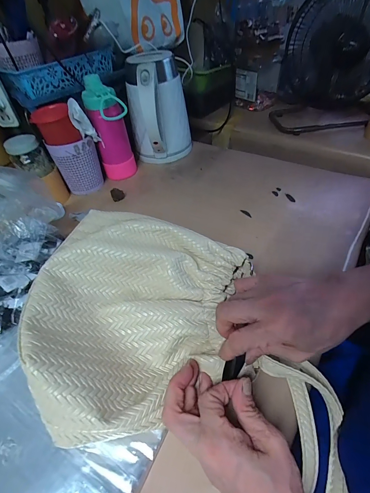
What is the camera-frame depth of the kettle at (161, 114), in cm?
61.8
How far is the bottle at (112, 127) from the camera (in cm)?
57.2
